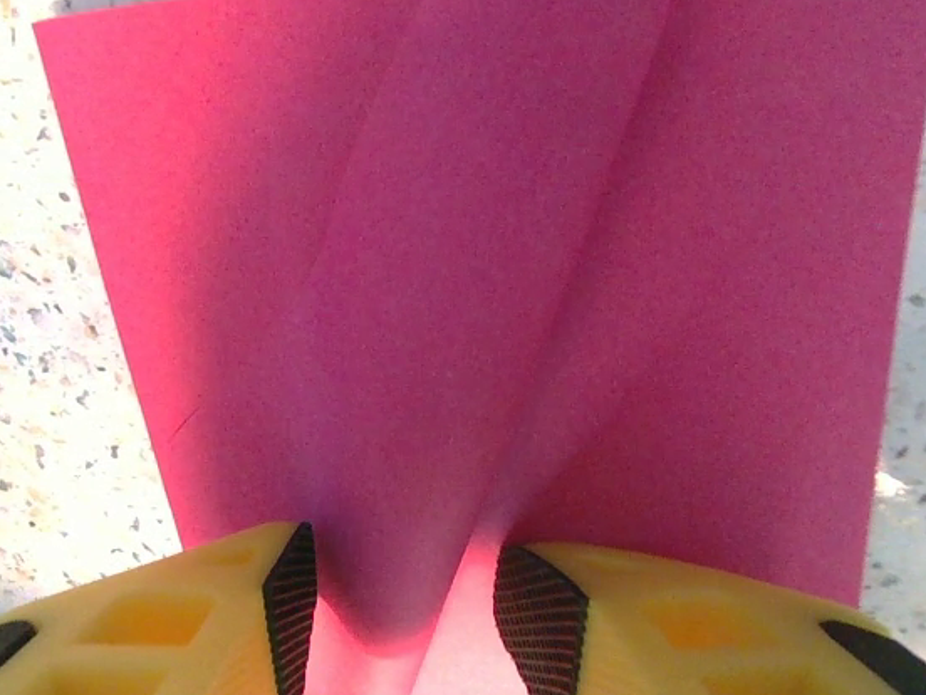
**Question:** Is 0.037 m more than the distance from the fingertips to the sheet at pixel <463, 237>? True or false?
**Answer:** False.

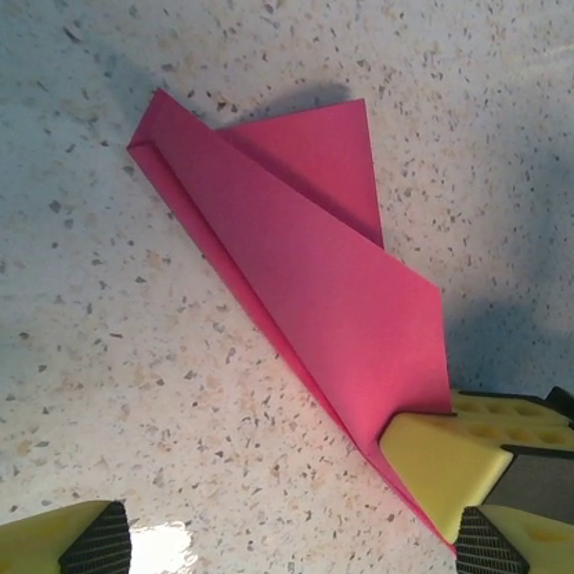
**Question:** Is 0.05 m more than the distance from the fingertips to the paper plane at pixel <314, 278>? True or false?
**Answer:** False.

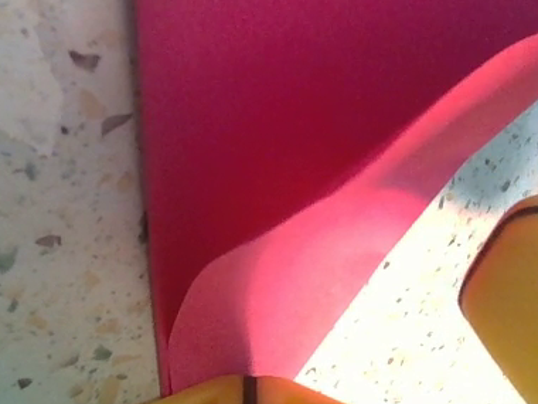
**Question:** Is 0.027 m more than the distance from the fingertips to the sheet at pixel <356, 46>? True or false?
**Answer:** False.

